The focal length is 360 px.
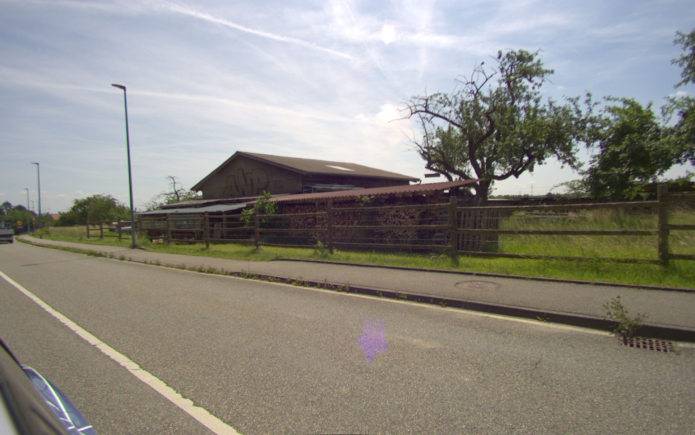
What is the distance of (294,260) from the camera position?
414 inches

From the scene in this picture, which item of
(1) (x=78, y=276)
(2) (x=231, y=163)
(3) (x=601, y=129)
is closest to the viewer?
(1) (x=78, y=276)

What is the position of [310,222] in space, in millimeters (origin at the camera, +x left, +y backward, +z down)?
(1493, -16950, 293)

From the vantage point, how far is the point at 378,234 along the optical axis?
14.3 metres

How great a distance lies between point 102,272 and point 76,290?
334cm

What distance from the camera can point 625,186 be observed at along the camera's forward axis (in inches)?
491

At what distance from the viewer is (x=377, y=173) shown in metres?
32.7

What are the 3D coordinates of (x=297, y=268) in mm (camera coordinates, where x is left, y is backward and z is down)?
(1155, -9269, 1309)

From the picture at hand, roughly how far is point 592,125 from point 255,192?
2269cm

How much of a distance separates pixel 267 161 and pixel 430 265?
22705mm

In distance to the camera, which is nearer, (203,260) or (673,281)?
(673,281)

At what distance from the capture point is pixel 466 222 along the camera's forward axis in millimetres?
12281

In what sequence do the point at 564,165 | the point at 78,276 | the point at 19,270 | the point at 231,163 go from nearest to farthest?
the point at 78,276 → the point at 19,270 → the point at 564,165 → the point at 231,163

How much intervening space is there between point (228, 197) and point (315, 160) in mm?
8940

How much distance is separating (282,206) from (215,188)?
17456 mm

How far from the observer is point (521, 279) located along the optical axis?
643cm

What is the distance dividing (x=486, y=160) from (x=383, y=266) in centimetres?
1302

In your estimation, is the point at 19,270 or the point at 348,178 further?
the point at 348,178

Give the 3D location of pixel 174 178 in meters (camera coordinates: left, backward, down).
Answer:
(22.10, -47.60, -4.90)

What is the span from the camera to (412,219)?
13.1 metres

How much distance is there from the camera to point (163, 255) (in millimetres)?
15512

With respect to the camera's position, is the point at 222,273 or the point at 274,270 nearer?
the point at 274,270

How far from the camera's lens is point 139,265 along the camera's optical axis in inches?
501
